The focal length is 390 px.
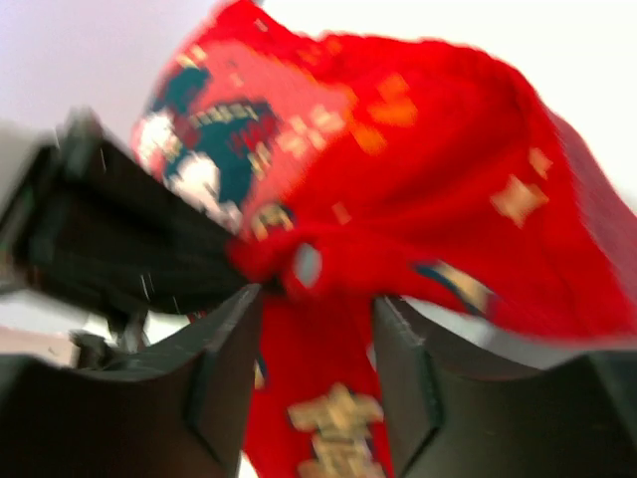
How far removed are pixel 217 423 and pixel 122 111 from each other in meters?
0.84

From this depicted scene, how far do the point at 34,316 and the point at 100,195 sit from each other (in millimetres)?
871

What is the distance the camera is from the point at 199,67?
1.491ft

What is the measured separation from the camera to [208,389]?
0.08 m

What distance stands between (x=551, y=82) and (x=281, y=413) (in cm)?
36.1

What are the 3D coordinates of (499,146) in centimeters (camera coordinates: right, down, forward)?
(9.1, -4.5, 19.2)

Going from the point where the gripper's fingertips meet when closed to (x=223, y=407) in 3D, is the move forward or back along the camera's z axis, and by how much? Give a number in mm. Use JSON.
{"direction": "back", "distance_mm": 59}

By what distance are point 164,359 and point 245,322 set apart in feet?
0.13

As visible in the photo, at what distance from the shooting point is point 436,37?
0.46 meters

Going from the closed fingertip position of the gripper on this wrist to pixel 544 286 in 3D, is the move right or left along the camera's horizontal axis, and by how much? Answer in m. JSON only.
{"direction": "right", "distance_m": 0.104}

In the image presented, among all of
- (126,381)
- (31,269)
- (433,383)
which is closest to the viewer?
(126,381)

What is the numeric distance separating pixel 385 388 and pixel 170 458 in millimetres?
67

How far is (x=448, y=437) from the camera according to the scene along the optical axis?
6.2 cm

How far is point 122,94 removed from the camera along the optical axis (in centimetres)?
77.0

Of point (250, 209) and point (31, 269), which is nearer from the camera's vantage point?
point (31, 269)

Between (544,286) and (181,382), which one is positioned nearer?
(181,382)

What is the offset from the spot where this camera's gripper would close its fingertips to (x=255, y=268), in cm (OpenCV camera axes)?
(-2.9, -0.6, 4.2)

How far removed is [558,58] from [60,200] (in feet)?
1.35

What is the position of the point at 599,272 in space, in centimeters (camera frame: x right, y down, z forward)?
(12.5, 1.5, 17.0)

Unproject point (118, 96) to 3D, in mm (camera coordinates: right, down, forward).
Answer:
(-387, -279, 767)

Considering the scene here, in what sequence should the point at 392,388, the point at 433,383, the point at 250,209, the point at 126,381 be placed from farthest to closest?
the point at 250,209 → the point at 392,388 → the point at 433,383 → the point at 126,381

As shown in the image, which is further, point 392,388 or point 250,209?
point 250,209

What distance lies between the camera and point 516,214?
0.18m

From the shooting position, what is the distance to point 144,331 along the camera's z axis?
0.679 ft

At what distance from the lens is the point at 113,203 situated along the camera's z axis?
0.528ft

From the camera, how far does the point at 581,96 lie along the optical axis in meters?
0.33

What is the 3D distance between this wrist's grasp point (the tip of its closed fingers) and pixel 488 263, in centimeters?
8.8
